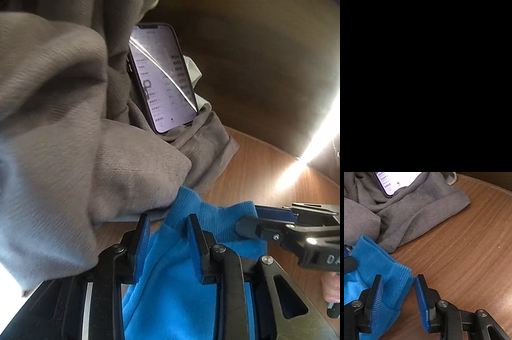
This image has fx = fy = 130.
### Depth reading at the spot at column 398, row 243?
Approximately 6.0 inches.

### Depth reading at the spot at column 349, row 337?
Approximately 1.8 inches.

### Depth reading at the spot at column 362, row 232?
Approximately 5.7 inches.

